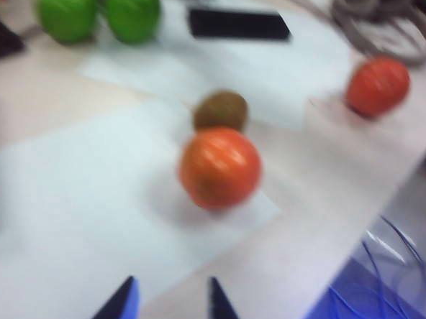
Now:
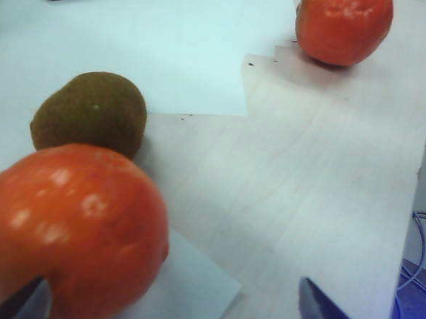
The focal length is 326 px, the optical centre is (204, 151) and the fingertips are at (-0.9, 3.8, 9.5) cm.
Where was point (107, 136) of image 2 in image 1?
[232, 125]
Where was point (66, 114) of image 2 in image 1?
[215, 110]
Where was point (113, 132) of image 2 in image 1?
[235, 124]
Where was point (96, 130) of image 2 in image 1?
[228, 121]
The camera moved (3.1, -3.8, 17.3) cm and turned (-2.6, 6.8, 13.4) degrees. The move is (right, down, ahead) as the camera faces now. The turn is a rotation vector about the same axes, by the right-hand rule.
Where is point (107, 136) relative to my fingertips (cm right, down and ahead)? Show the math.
In image 1: (232, 125)
Lens distortion: small
Without the rotation = (232, 125) rotated by (2.6, -6.8, -13.4) degrees = (185, 109)
Parallax in x = 185 - 107 = 78 px
Pixels from centre = 185 - 204 = -19 px
Depth = (focal length * move right - pixels from centre * move ahead) / parallax = (326 * 3.1 - (-19) * 17.3) / 78 = (1010.6 - (-328.7)) / 78 = 1339.3 / 78 = 17.2 cm
Right of the camera = (x - centre x) * depth / focal length = (107 - 204) * 17.2 / 326 = -5.1 cm
Down from the camera = (y - centre y) * depth / focal length = (136 - 151) * 17.2 / 326 = -0.8 cm
Offset = (right, down, depth) - fingertips = (-5.1, -0.8, 17.2) - (-0.9, 3.8, 9.5) = (-4.2, -4.6, 7.7) cm
Between the fingers? no
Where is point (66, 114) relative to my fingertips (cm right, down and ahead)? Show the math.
In image 1: (215, 110)
Lens distortion: small
Without the rotation = (215, 110) rotated by (2.6, -6.8, -13.4) degrees = (165, 98)
Parallax in x = 165 - 66 = 99 px
Pixels from centre = 165 - 204 = -39 px
Depth = (focal length * move right - pixels from centre * move ahead) / parallax = (326 * 3.1 - (-39) * 17.3) / 99 = (1010.6 - (-674.7)) / 99 = 1685.3 / 99 = 17.0 cm
Right of the camera = (x - centre x) * depth / focal length = (66 - 204) * 17.0 / 326 = -7.2 cm
Down from the camera = (y - centre y) * depth / focal length = (114 - 151) * 17.0 / 326 = -1.9 cm
Offset = (right, down, depth) - fingertips = (-7.2, -1.9, 17.0) - (-0.9, 3.8, 9.5) = (-6.3, -5.7, 7.5) cm
Between the fingers? no
